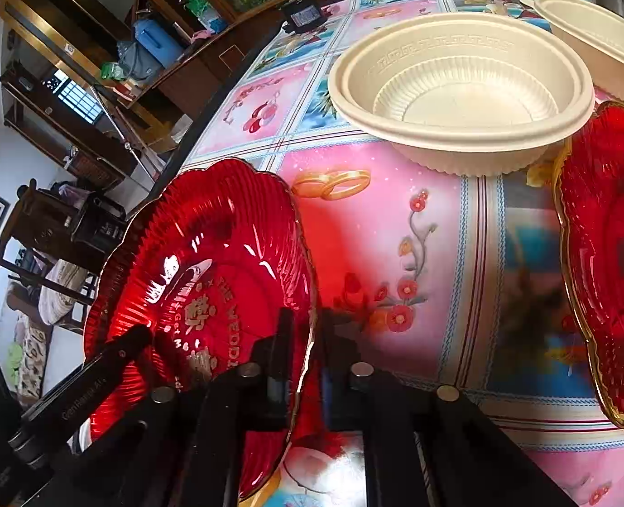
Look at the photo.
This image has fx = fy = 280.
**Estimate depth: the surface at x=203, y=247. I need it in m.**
0.185m

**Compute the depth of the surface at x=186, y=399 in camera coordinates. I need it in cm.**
6.7cm

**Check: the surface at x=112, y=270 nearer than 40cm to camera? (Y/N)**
Y

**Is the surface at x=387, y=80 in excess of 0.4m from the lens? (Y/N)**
N

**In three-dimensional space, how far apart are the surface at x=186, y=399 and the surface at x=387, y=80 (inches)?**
7.7in

